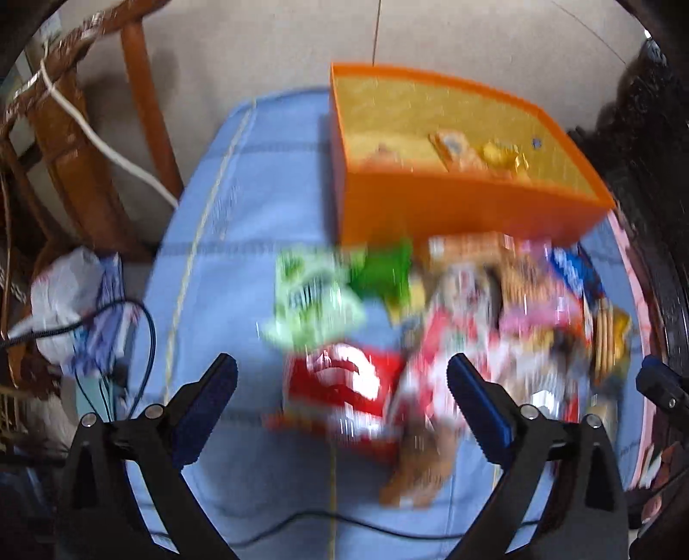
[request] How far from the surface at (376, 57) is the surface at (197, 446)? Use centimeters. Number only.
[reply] 47.9
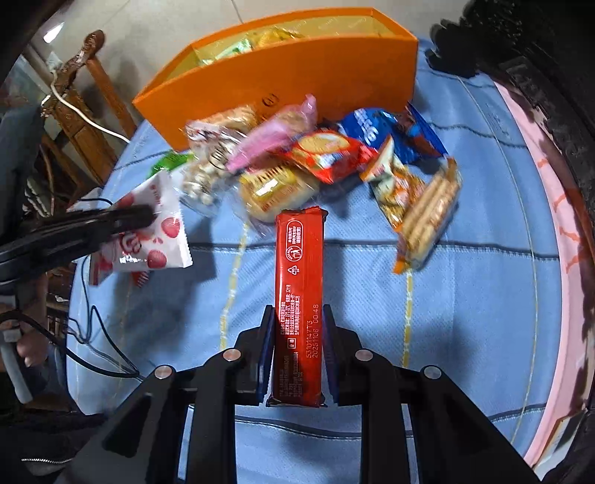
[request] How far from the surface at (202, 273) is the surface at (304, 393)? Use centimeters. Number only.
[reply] 15.6
